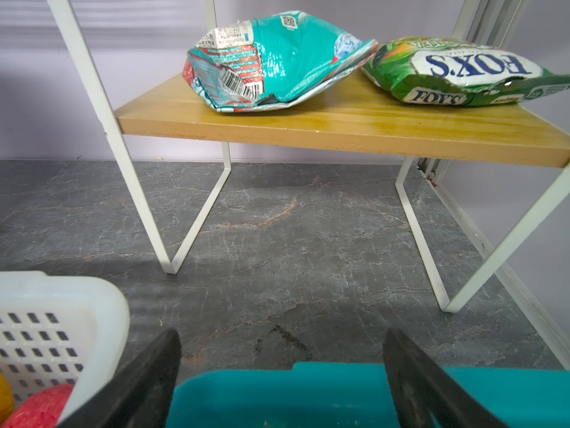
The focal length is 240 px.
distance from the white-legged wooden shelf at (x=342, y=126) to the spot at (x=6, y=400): 9.6 inches.
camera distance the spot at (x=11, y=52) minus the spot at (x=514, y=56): 7.5 inches.
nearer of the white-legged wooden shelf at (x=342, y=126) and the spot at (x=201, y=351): The white-legged wooden shelf at (x=342, y=126).
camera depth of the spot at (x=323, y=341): 8.6 inches.
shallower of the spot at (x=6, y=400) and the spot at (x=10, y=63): The spot at (x=6, y=400).
